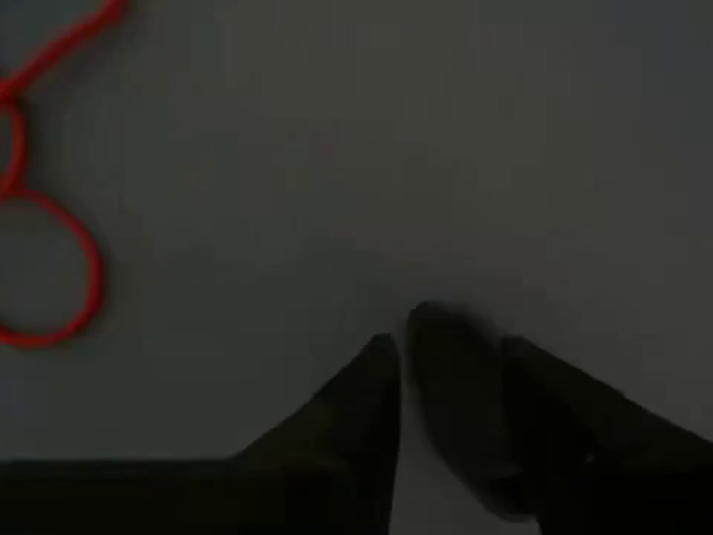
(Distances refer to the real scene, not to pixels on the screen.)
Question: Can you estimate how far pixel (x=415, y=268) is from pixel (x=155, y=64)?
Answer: 7.8cm

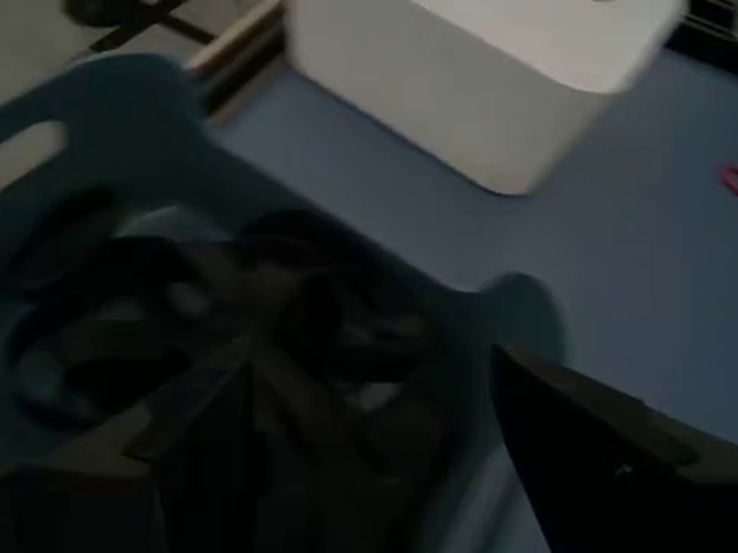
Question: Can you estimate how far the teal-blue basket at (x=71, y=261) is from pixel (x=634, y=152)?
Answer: 33.8cm

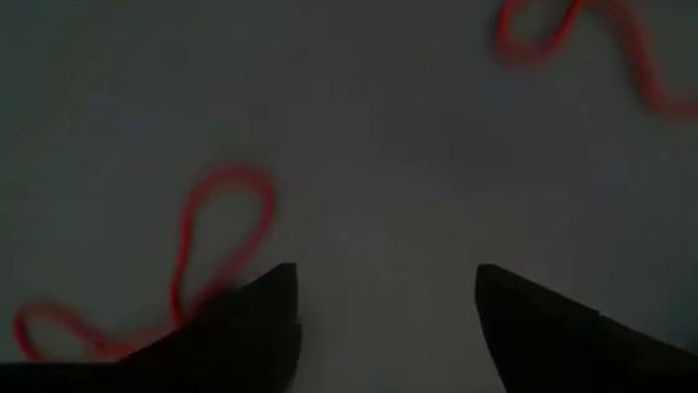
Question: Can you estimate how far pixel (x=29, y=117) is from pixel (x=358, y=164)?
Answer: 11.0cm

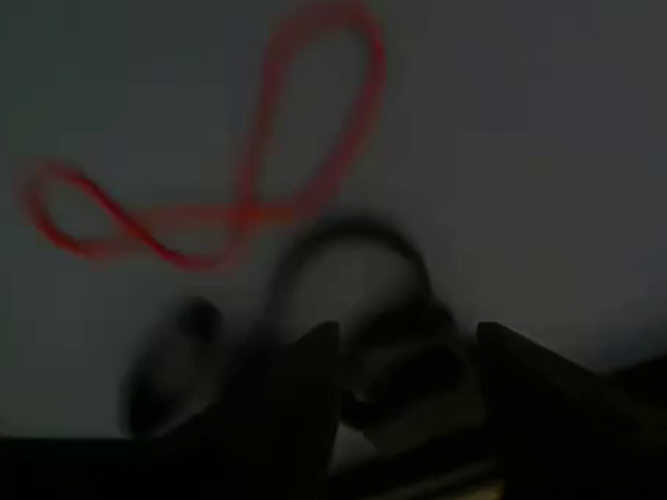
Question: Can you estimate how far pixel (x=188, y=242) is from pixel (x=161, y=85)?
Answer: 5.0cm

